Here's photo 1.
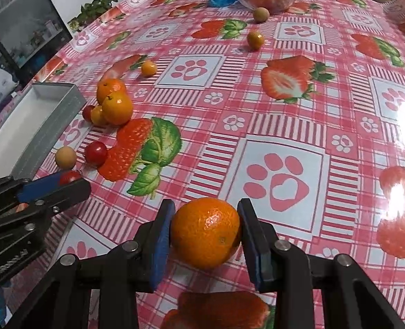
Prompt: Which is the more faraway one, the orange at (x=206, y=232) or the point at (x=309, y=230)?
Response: The point at (x=309, y=230) is deeper.

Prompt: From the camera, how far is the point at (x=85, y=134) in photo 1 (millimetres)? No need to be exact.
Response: I'd estimate 236 mm.

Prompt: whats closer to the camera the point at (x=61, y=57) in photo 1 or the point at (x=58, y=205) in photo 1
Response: The point at (x=58, y=205) in photo 1, it seems.

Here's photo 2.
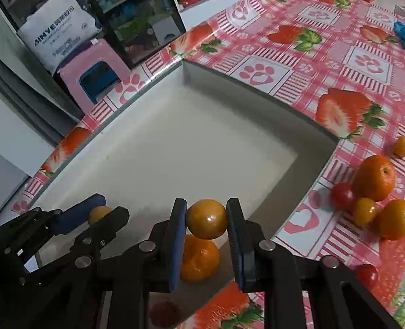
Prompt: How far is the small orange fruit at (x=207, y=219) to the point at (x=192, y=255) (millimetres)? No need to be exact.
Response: It comes to 49 mm.

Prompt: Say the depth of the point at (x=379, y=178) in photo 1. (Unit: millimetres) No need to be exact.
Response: 125 mm or so.

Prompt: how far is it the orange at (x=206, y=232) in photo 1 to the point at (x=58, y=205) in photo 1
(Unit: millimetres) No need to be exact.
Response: Roughly 112 mm.

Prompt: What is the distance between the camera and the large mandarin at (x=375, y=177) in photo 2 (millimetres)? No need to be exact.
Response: Estimated at 128 mm.

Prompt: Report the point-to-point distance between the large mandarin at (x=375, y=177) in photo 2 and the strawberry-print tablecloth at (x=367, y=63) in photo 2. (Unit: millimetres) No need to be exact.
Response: Looks like 205 mm.

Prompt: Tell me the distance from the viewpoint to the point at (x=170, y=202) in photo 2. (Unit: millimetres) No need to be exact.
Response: Approximately 198 mm.

